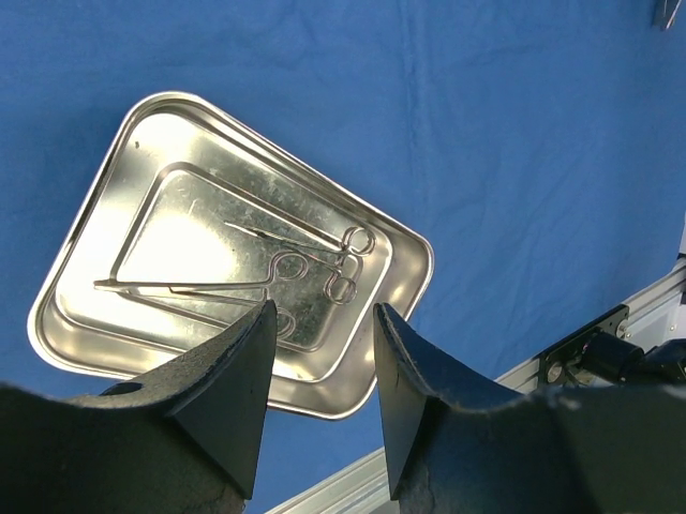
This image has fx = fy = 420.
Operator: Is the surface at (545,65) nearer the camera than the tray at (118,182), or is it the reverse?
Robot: The tray at (118,182).
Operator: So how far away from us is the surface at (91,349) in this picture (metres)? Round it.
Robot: 0.25 metres.
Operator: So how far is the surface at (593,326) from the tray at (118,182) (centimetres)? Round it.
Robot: 61 centimetres.
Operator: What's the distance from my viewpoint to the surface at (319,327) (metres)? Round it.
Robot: 0.35 metres.
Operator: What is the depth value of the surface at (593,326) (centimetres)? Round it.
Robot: 59 centimetres.
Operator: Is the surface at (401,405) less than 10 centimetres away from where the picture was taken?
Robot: Yep.
